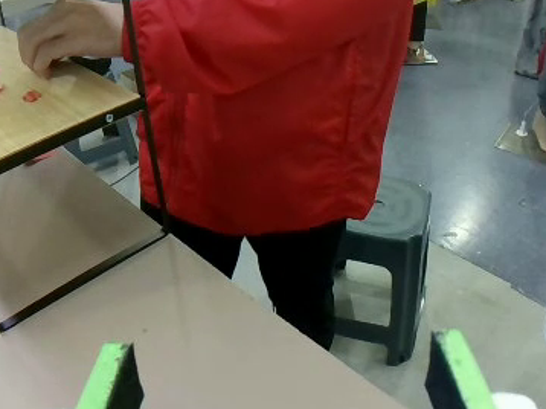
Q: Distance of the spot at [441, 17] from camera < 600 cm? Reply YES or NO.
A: YES
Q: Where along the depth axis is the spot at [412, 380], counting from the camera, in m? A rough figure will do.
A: 1.38 m
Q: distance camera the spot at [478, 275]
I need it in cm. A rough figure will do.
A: 167 cm
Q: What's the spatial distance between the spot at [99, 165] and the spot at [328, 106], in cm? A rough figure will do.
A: 193 cm
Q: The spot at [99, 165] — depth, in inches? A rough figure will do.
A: 91 in
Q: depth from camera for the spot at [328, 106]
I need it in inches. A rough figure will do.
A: 22 in
